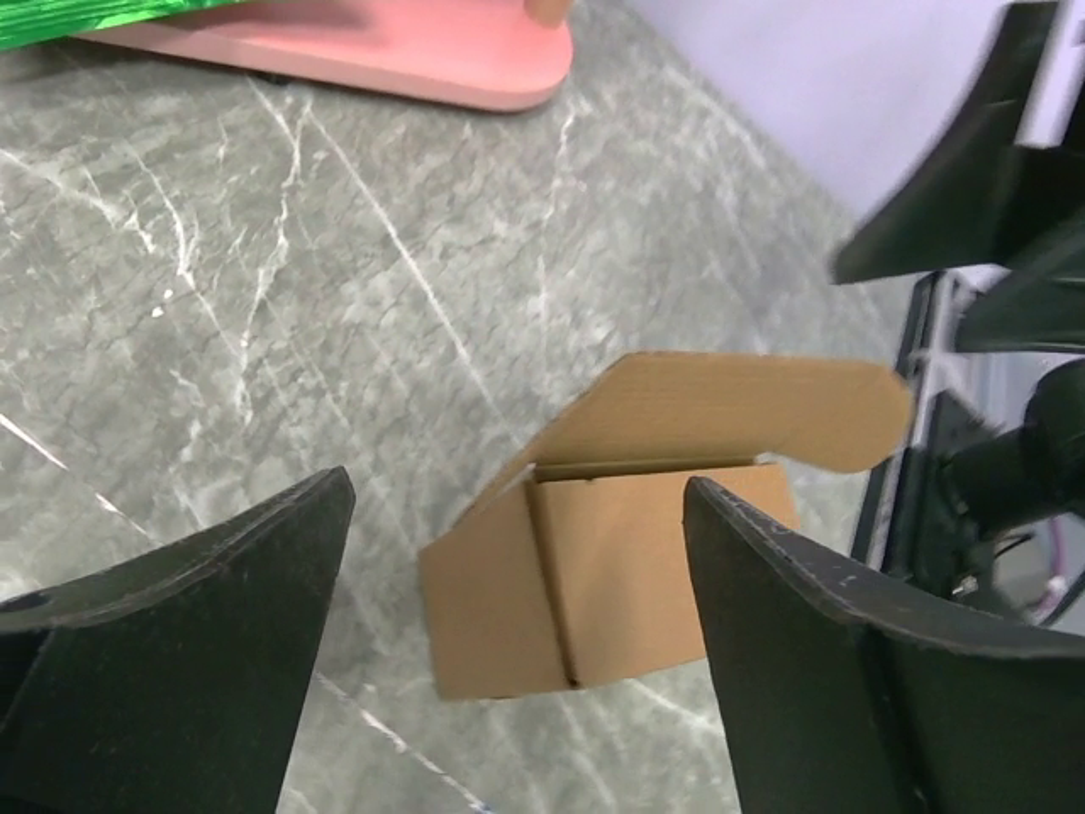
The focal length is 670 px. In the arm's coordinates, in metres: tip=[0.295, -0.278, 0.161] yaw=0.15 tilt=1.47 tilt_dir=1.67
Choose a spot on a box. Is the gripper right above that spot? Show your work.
Box: at (555, 589)
Spot straight below the gripper: (362, 635)
Offset right in the picture ≈ 0.031 m
Offset up in the picture ≈ -0.006 m, ignoring height (the point only appears above the landing spot because of the viewpoint)
Picture right, in the arm's axes = (cos(yaw), sin(yaw)) = (cos(0.15), sin(0.15)) = (0.989, 0.149)
Picture up, in the arm's axes = (-sin(yaw), cos(yaw)) = (-0.149, 0.989)
Move = offset right × picture right + offset up × picture up = 0.031 × (0.989, 0.149) + (-0.006) × (-0.149, 0.989) = (0.032, -0.001) m
New position = tip + move = (0.295, -0.278) + (0.032, -0.001) = (0.327, -0.279) m
Distance to move = √(0.032² + (-0.001)²) = 0.032 m
Lined up (within 0.02 m)? 0.032 ≥ 0.02, so no
